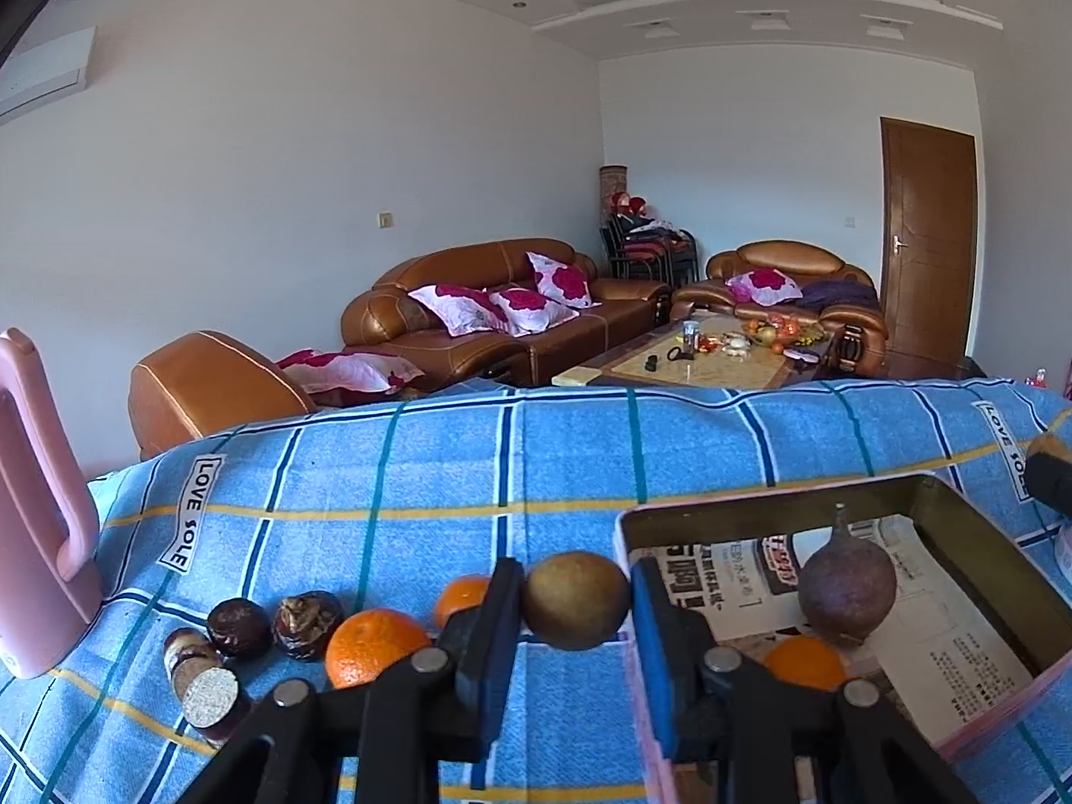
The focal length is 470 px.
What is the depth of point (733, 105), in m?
3.08
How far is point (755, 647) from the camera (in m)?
0.19
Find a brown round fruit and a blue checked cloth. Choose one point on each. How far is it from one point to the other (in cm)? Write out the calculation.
Brown round fruit: pixel (574, 598), depth ≈ 10.8 cm
Blue checked cloth: pixel (371, 506), depth ≈ 25.9 cm
Offset across the image ≈ 12.2 cm
Depth offset = 25.9 - 10.8 = 15.1 cm
Straight-line distance = √(offset across the image² + depth offset²) = √(12.2² + 15.1²) = 19.4 cm
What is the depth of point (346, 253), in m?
2.11
